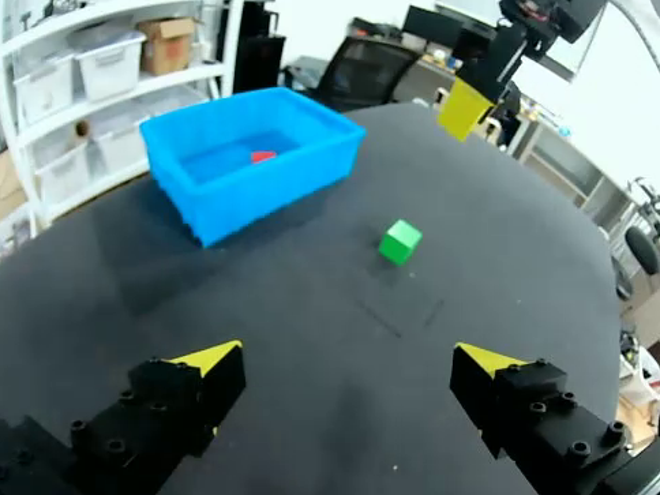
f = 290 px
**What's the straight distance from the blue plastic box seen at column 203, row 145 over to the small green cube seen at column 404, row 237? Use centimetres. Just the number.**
28.3

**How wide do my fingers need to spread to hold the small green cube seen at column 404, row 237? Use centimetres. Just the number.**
3.4

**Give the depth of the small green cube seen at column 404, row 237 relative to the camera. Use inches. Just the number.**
11.2

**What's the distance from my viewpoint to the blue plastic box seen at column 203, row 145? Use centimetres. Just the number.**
33.6

